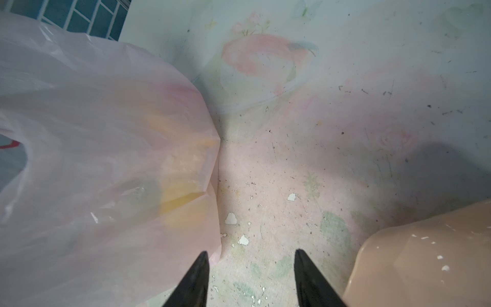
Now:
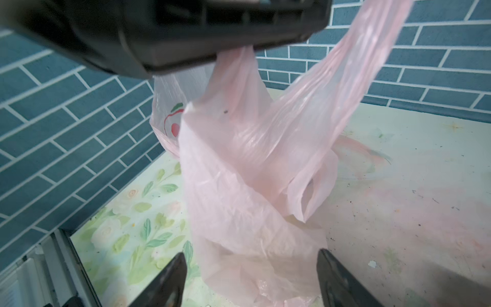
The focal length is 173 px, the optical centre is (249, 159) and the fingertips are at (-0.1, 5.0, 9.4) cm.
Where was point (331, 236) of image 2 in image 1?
[252, 180]
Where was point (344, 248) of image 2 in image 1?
[264, 189]
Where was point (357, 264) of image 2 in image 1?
[277, 202]
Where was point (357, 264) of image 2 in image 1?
[277, 203]
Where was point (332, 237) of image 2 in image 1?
[253, 181]
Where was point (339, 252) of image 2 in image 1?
[260, 195]
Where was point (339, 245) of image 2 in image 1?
[260, 187]
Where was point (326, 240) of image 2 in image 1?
[247, 186]
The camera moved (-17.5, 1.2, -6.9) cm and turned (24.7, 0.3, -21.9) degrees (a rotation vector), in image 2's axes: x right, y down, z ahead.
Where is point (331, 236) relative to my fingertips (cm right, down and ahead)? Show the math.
In image 1: (252, 180)
Lens distortion: small
Corrected for the turn = (252, 180) rotated by (-24.7, -0.3, 21.9) degrees = (226, 263)
Parallax in x = 226 - 331 = -105 px
Pixels from centre = 226 - 249 = -23 px
Depth = (focal length * move right - pixels from centre * move ahead) / parallax = (173 * (-17.5) - (-23) * (-6.9)) / (-105) = (-3027.5 - 158.7) / (-105) = -3186.2 / (-105) = 30.3 cm
Right of the camera ~ 14.4 cm
Down from the camera ~ 12.4 cm
Offset = (right, down, depth) - fingertips = (14.4, 12.4, 30.3) - (-0.1, 5.0, 9.4) = (14.5, 7.4, 20.9) cm
Would closing now pinch that exact spot? no
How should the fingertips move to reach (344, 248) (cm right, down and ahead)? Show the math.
In image 1: (264, 189)
Lens distortion: small
Corrected for the turn = (264, 189) rotated by (-24.7, -0.3, 21.9) degrees = (235, 280)
Parallax in x = 235 - 344 = -109 px
Pixels from centre = 235 - 249 = -14 px
Depth = (focal length * move right - pixels from centre * move ahead) / parallax = (173 * (-17.5) - (-14) * (-6.9)) / (-109) = (-3027.5 - 96.6) / (-109) = -3124.1 / (-109) = 28.7 cm
Right of the camera ~ 15.7 cm
Down from the camera ~ 13.7 cm
Offset = (right, down, depth) - fingertips = (15.7, 13.7, 28.7) - (-0.1, 5.0, 9.4) = (15.8, 8.7, 19.3) cm
Would closing now pinch that exact spot? no
